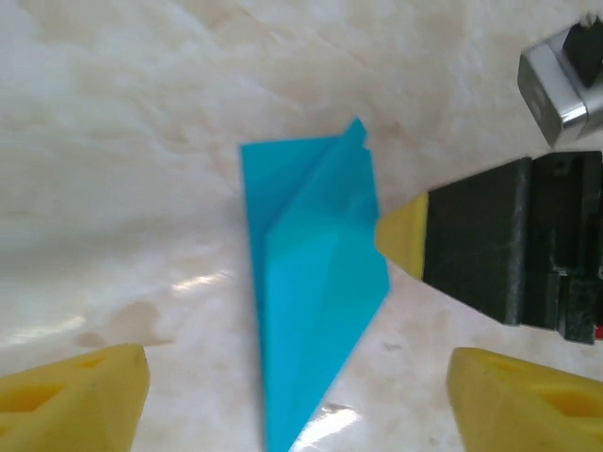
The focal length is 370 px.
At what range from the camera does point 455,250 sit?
0.131 m

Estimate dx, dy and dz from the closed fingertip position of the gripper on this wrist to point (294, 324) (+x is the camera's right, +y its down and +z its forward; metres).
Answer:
(-0.001, 0.023, 0.128)

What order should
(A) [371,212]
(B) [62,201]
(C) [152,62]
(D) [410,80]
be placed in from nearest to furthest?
(B) [62,201] → (C) [152,62] → (A) [371,212] → (D) [410,80]

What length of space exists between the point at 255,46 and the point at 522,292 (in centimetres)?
20.6

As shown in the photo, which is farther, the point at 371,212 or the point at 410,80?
the point at 410,80

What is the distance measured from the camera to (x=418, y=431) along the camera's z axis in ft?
0.805

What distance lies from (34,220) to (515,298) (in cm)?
21.1

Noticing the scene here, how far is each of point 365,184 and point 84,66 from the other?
18.0cm

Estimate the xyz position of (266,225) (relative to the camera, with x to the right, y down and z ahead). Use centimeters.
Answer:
(-1.8, -0.2, 22.4)

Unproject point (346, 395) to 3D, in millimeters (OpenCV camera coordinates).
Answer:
(32, 103, 229)

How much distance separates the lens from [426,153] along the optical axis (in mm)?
280

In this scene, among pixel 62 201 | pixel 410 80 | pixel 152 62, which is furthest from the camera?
pixel 410 80

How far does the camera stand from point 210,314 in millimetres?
205

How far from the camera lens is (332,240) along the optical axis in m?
0.239

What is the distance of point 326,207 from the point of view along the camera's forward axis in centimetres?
24.1

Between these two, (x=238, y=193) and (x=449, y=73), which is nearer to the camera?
(x=238, y=193)

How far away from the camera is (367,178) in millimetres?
256

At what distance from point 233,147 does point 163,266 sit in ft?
0.263

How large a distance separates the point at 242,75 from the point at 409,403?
0.239m

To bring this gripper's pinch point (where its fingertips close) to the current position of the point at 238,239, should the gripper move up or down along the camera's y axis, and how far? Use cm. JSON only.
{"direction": "up", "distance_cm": 2.8}

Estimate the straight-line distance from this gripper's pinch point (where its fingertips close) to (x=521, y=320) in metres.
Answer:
0.084

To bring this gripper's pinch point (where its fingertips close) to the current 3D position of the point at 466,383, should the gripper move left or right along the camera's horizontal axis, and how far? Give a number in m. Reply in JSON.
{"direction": "right", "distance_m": 0.039}

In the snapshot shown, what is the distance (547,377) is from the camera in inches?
2.90

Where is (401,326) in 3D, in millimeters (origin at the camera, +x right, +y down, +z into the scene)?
(72, 66, 251)

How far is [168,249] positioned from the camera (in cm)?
20.2

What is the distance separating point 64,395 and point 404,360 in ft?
0.731

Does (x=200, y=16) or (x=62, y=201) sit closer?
(x=62, y=201)
